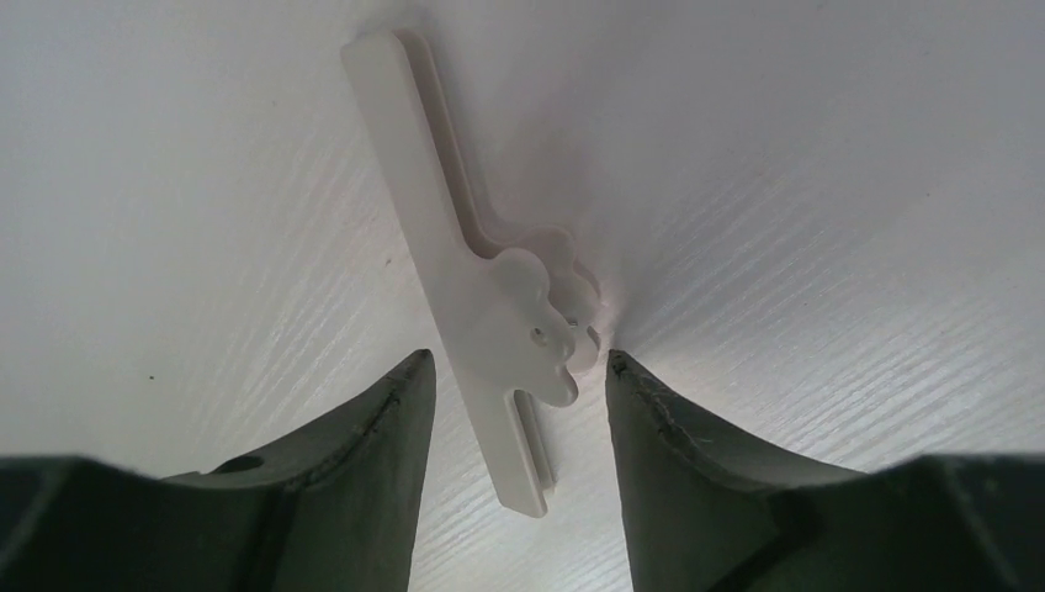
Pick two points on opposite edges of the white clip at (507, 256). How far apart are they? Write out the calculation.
Physical span ~ 4.2 cm
Endpoints: (423, 286), (568, 235)
Apparent span = sqrt((568 - 423)**2 + (286 - 235)**2) = 154 px
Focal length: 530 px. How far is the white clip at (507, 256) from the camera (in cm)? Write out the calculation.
Depth = focal length * physical span / apparent span = 530 * 4.2 / 154 = 14.5 cm
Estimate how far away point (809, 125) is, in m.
0.114
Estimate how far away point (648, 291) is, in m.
0.140
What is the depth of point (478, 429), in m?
0.168
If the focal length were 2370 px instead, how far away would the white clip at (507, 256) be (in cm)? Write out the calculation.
Depth = focal length * physical span / apparent span = 2370 * 4.2 / 154 = 64.6 cm
